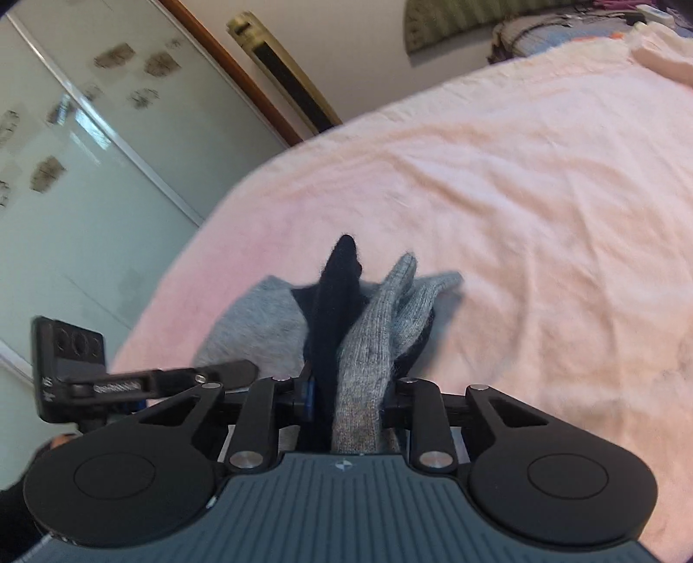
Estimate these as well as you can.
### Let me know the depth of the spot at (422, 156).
36.6 cm

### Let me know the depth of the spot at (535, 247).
19.4 cm

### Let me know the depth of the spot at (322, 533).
3.8 cm

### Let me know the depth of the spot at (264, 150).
146.0 cm

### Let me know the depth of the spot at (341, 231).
36.2 cm

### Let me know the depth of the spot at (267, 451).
5.9 cm

